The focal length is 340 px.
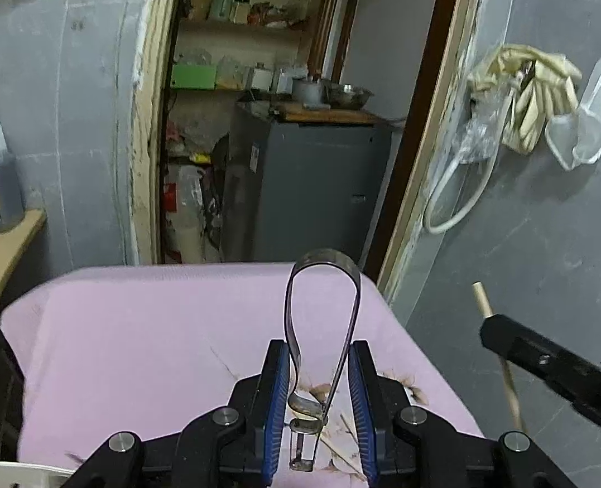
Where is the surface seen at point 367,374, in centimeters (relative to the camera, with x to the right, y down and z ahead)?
(1.9, 3.8, 9.4)

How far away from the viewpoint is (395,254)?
101.0 cm

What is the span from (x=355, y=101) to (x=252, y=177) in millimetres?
488

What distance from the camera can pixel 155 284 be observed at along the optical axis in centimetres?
42.2

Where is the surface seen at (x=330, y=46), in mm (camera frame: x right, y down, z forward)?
(154, -1111, 1687)

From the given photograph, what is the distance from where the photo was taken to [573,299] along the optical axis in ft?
1.855

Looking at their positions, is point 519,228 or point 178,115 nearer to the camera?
point 519,228

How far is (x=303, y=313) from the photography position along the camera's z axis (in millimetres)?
463

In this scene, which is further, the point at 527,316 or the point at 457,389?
the point at 457,389

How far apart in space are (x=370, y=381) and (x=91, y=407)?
0.318 m

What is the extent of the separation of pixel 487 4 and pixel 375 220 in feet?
3.107

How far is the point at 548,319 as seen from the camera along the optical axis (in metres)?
0.627

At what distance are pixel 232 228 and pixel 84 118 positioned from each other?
3.317 ft

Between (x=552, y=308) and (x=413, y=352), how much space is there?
0.468 m

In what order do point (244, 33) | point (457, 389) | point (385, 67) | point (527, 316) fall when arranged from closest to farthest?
point (527, 316) → point (457, 389) → point (385, 67) → point (244, 33)

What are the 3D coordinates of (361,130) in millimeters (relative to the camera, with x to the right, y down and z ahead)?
(215, -409, 1167)

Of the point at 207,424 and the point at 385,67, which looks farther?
the point at 385,67

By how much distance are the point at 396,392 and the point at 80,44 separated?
0.713 metres

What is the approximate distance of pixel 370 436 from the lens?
0.071m

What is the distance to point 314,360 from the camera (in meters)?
0.398

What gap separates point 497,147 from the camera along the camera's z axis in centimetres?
68.1

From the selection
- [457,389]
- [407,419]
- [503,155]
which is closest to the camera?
[407,419]

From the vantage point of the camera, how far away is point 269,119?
1107 millimetres
